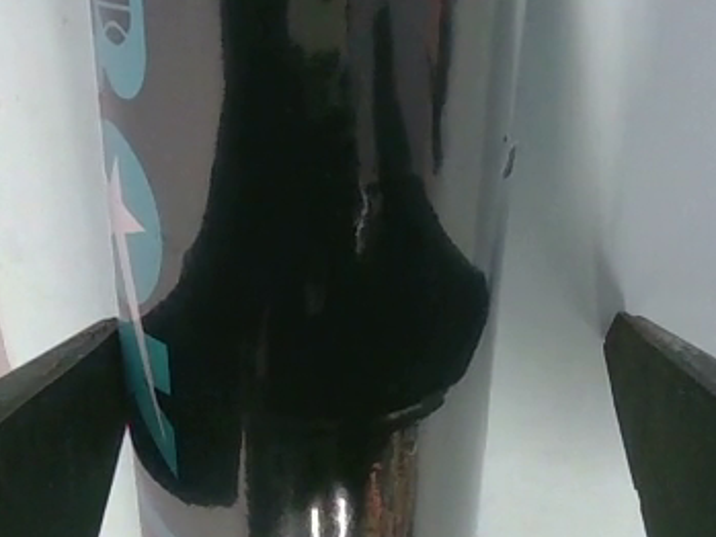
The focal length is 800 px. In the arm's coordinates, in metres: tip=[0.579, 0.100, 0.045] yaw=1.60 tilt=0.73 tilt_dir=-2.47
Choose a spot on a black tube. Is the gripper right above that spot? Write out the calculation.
Black tube: at (312, 35)
Going straight down, the gripper lands at: (370, 320)
Error right in the picture ~ 0.016 m (as if seen from straight overhead; perspective puts the point's pixel left of the landing spot)
Error up in the picture ~ 0.055 m
Picture right, in the arm's axes = (cos(yaw), sin(yaw)) = (cos(1.60), sin(1.60)) = (-0.029, 1.000)
Picture up, in the arm's axes = (-sin(yaw), cos(yaw)) = (-1.000, -0.029)
Move = error right * picture right + error up * picture up = 0.016 * (-0.029, 1.000) + 0.055 * (-1.000, -0.029) = (-0.055, 0.014) m
Target = tip + move = (0.579, 0.100) + (-0.055, 0.014) = (0.524, 0.114) m
Length of the move = sqrt((-0.055)**2 + 0.014**2) = 0.057 m
Lined up (within 0.02 m)? 0.057 >= 0.02, so no
